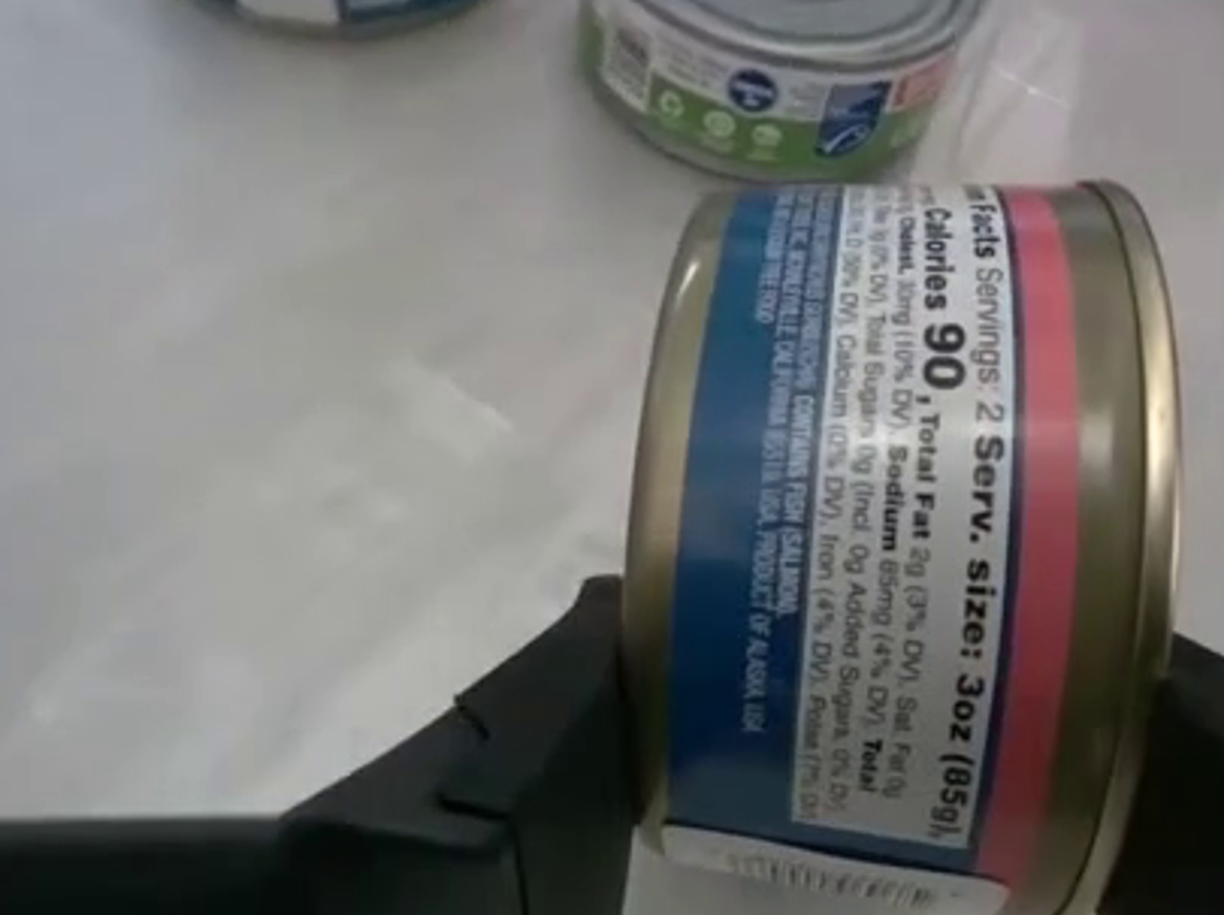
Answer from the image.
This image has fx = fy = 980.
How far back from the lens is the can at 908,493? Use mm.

The camera is 79 millimeters from the can at 908,493.

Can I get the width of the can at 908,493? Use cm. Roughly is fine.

Best guess: 4 centimeters.

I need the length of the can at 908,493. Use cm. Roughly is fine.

Estimated 7 centimeters.

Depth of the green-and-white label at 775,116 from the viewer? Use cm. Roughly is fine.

20 centimeters or so.

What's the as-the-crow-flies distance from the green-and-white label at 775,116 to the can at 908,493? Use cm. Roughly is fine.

Around 14 centimeters, point to point.

